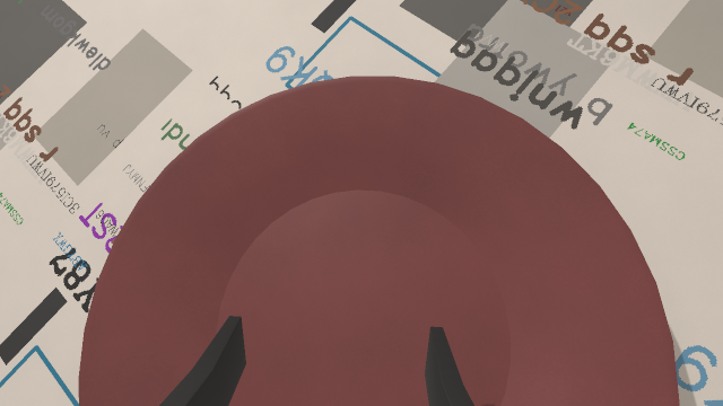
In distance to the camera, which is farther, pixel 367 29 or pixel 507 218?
pixel 367 29

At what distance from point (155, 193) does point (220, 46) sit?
0.092 m

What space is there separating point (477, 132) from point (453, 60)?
51 millimetres

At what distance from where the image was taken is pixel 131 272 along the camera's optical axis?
15.5 cm

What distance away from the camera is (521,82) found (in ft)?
0.570

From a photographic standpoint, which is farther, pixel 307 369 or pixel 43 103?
pixel 43 103

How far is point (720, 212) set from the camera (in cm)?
14.8

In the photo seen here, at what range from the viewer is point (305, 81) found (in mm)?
190

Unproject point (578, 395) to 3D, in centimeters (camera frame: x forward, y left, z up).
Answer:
(12.8, -7.3, -6.5)

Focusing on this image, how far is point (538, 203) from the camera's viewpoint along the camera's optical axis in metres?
0.143

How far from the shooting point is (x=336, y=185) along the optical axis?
6.62 inches

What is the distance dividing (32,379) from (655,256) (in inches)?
10.59

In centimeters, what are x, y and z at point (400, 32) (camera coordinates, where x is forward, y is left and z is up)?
(19.0, -2.0, 8.6)

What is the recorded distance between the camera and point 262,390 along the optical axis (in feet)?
0.495

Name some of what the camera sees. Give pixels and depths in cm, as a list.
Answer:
- plate (379, 261): 15.8 cm

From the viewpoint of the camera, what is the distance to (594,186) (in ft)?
0.441

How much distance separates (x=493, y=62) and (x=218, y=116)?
0.137m

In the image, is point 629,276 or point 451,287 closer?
point 629,276
